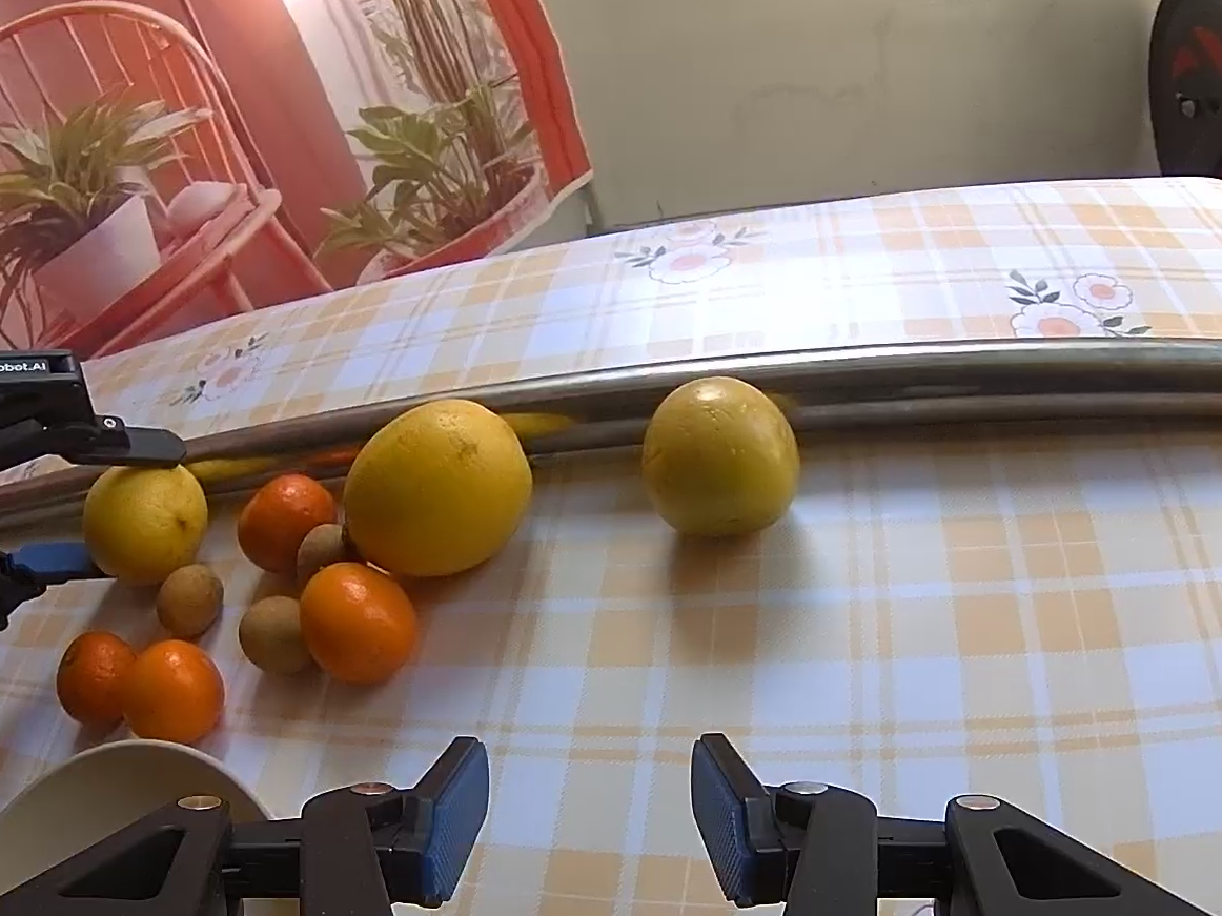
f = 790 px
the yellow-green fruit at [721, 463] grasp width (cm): 4.5
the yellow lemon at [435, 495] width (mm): 64
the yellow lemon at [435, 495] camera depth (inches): 9.1
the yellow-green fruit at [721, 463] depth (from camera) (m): 0.213
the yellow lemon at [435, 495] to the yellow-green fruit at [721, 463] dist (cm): 8.5
